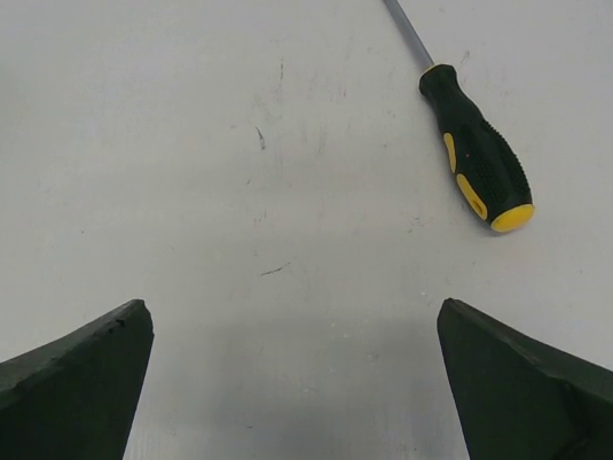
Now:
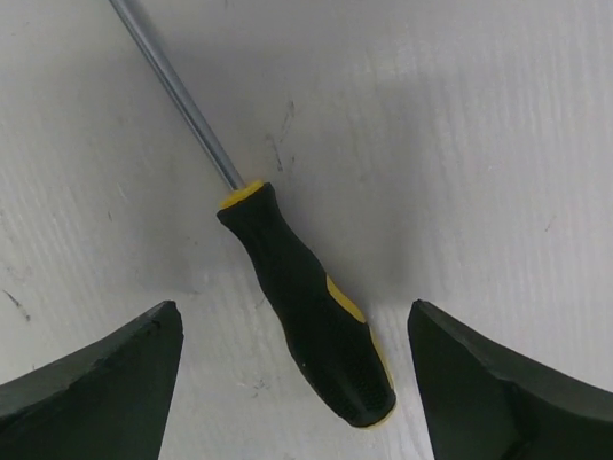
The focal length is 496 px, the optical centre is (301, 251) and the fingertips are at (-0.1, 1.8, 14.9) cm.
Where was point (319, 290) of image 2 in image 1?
[474, 123]
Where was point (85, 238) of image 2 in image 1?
[323, 103]
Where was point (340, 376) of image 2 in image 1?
[495, 162]
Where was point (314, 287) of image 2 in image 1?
[471, 122]
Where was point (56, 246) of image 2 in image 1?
[303, 106]
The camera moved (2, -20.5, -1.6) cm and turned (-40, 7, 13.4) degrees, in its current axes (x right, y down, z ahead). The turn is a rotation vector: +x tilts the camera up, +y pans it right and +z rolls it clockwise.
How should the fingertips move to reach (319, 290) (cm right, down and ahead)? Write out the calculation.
Same point in image 1: (474, 123)
Lens distortion: small
Without the rotation = (474, 123) rotated by (40, -7, -13.4) degrees = (386, -488)
Disparity in y = -488 − 290 = -778 px
Pixels from centre = -488 − 251 = -739 px
Depth = (focal length × move down − pixels from centre × move ahead) / disparity = (496 × (-20.5) − (-739) × (-1.6)) / (-778) = (-10168 − 1182.4) / (-778) = -11350.4 / (-778) = 14.6 cm
Right of the camera = (x − centre x) × depth / focal length = (319 − 301) × 14.6 / 496 = 0.5 cm
Down from the camera = (y − centre y) × depth / focal length = (290 − 251) × 14.6 / 496 = 1.1 cm
From the fingertips = (right, down, depth) − fingertips = (0.5, 1.1, 14.6) − (-0.1, 1.8, 14.9) = (0.6, -0.7, -0.3) cm
Between the fingers? yes
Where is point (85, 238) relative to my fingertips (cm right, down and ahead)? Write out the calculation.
Same point in image 1: (323, 103)
Lens distortion: small
Without the rotation = (323, 103) rotated by (40, -7, -13.4) degrees = (129, -494)
Disparity in y = -494 − 238 = -732 px
Pixels from centre = -494 − 251 = -745 px
Depth = (focal length × move down − pixels from centre × move ahead) / disparity = (496 × (-20.5) − (-745) × (-1.6)) / (-732) = (-10168 − 1192) / (-732) = -11360 / (-732) = 15.5 cm
Right of the camera = (x − centre x) × depth / focal length = (85 − 301) × 15.5 / 496 = -6.8 cm
Down from the camera = (y − centre y) × depth / focal length = (238 − 251) × 15.5 / 496 = -0.4 cm
From the fingertips = (right, down, depth) − fingertips = (-6.8, -0.4, 15.5) − (-0.1, 1.8, 14.9) = (-6.7, -2.2, 0.6) cm
Between the fingers? no
